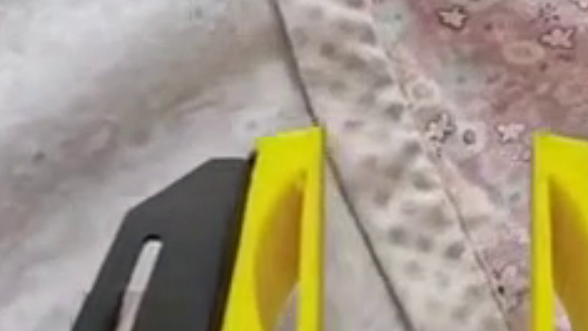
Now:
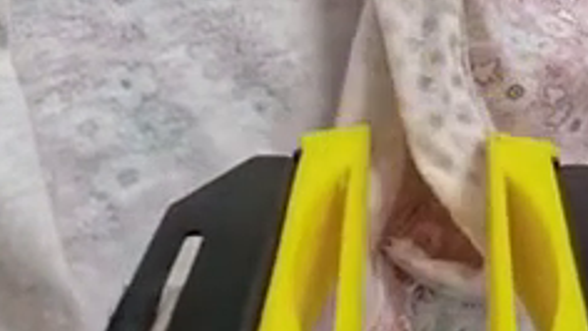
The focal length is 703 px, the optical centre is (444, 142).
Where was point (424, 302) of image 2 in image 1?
out of view
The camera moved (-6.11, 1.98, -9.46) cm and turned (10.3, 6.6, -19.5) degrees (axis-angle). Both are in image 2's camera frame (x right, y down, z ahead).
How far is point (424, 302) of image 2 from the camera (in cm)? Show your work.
Match in image 1: out of view, so can't triangulate
Estimated depth ≈ 19.8 cm
